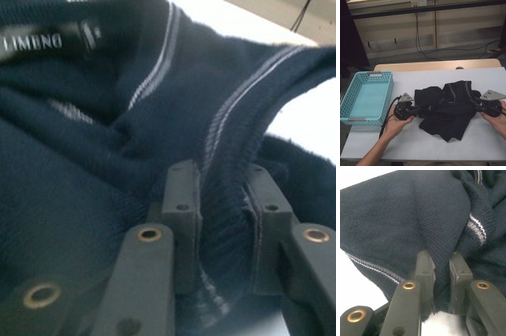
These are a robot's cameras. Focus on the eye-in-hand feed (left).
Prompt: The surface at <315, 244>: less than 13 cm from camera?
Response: yes

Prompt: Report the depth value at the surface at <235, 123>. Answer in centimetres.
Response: 9.5 cm

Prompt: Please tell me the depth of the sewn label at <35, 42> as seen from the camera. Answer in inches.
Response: 7.0 in

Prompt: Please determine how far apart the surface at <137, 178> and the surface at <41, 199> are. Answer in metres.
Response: 0.034 m

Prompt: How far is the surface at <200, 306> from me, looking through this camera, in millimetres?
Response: 80 mm

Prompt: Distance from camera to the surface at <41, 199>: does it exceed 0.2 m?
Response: no

